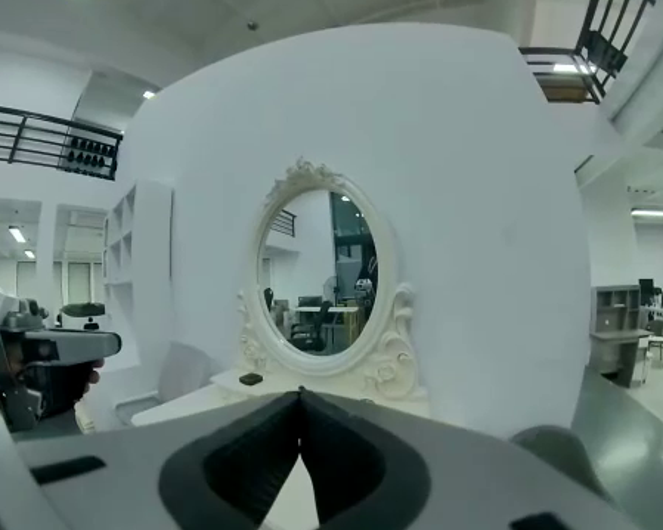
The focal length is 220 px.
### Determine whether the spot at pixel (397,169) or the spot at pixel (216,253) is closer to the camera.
spot at pixel (397,169)

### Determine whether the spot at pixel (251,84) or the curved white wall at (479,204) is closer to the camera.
curved white wall at (479,204)

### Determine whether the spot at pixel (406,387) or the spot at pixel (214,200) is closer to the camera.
spot at pixel (406,387)

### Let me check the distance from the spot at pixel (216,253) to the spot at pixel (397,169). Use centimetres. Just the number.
84.5

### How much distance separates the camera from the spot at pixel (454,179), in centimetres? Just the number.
57.8

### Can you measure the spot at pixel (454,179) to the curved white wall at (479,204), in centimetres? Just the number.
9.6

